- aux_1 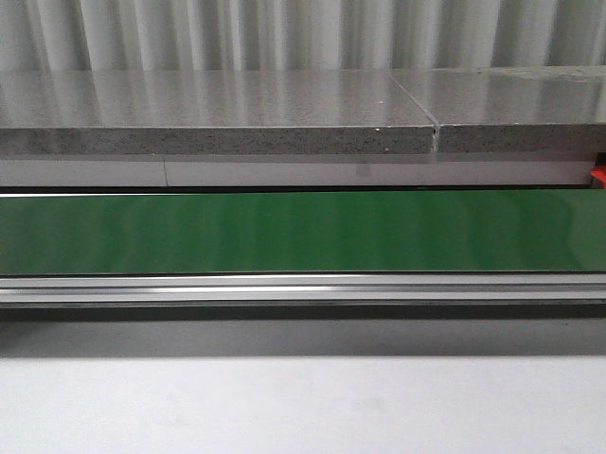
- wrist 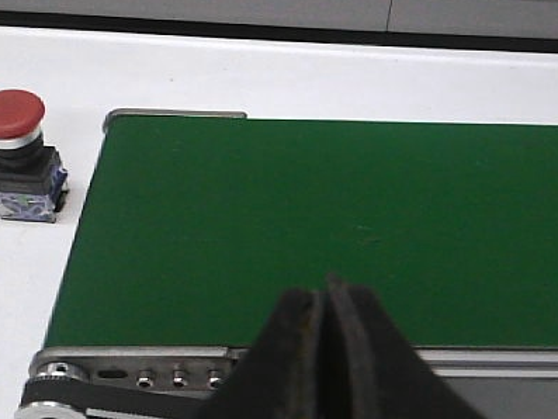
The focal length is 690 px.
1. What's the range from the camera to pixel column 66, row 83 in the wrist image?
approx. 526 millimetres
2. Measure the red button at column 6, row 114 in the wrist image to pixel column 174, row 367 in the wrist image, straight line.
approx. 181 millimetres
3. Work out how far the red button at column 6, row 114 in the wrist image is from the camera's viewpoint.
approx. 384 millimetres
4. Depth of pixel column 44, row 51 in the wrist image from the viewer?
approx. 553 millimetres
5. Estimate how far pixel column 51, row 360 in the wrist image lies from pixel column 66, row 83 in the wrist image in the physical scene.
approx. 289 millimetres
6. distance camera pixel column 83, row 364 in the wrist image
approx. 295 millimetres
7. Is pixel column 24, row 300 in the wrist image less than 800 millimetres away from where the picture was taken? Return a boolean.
true
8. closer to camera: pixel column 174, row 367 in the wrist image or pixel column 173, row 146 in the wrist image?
pixel column 174, row 367 in the wrist image
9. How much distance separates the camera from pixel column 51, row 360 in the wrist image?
approx. 291 millimetres
